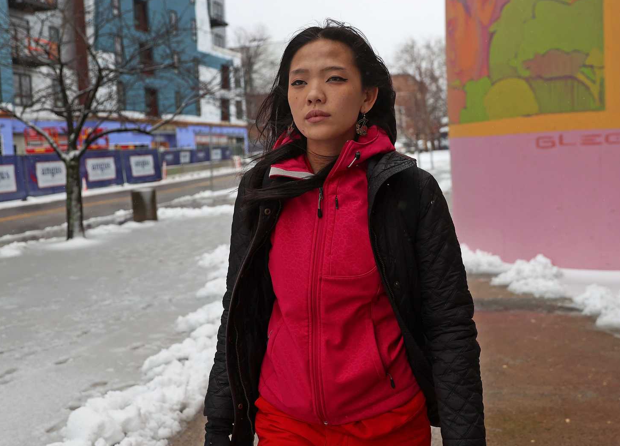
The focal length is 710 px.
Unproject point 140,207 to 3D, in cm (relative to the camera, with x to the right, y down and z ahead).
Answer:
(-420, -39, 1745)

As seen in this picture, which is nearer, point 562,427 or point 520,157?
point 562,427

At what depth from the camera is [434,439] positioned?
4249mm

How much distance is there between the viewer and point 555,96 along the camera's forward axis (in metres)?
8.54

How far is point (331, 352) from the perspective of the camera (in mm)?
1926

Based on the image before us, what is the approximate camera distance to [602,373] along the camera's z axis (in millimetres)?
5103

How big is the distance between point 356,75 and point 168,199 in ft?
78.0

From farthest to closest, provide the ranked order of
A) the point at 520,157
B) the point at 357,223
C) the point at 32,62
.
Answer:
the point at 32,62, the point at 520,157, the point at 357,223

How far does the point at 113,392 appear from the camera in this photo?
480 centimetres

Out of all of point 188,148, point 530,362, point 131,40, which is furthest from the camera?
point 188,148

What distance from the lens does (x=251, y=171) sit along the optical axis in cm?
223

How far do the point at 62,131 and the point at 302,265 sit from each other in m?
36.4

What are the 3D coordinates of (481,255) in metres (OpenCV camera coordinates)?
(2.28, 0.44, 9.50)

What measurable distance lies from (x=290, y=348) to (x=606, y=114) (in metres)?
7.20

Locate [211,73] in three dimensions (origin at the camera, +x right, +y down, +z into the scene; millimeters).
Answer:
(-7471, -11212, 53658)

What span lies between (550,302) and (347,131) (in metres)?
5.78

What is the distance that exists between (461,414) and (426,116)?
134 feet

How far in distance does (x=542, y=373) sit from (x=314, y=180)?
3.77 m

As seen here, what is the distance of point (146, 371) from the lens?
5.50 meters

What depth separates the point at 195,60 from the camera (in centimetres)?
1521

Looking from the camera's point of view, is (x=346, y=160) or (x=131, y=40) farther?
(x=131, y=40)

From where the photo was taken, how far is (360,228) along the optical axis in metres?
1.98

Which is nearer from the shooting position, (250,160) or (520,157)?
(250,160)
